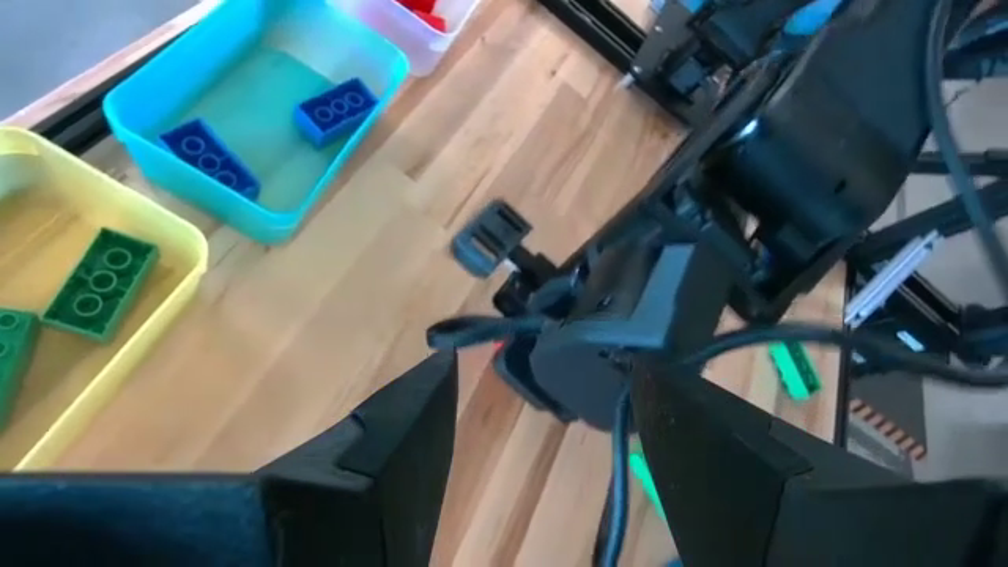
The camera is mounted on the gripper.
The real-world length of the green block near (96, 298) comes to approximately 6 cm.
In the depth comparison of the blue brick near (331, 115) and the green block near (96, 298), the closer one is the green block.
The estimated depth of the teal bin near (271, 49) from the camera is 43 cm.
